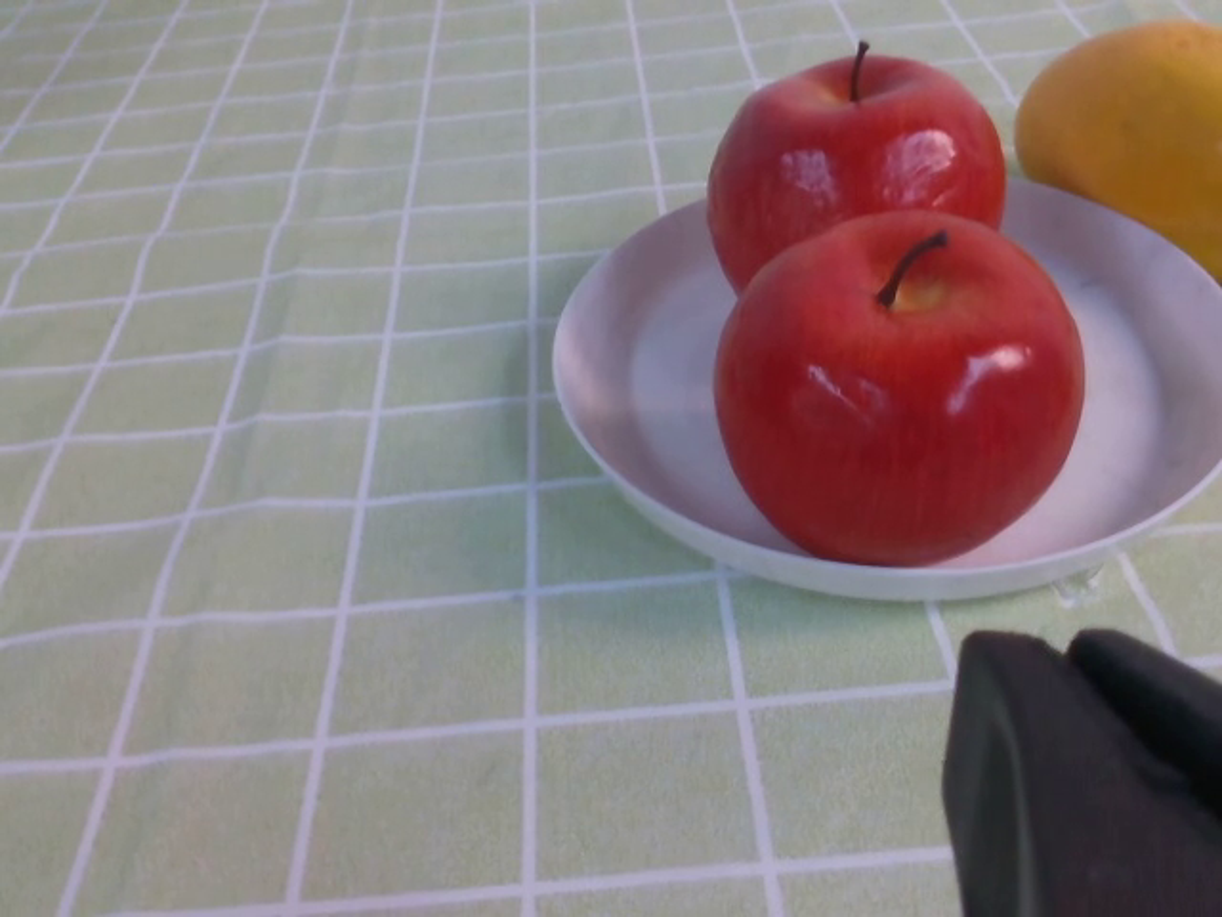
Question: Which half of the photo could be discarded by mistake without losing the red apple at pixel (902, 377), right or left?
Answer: left

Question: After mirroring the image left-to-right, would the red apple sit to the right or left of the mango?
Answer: right

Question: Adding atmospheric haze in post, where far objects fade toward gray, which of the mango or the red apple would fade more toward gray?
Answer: the mango

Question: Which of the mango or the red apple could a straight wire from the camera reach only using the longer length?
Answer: the mango

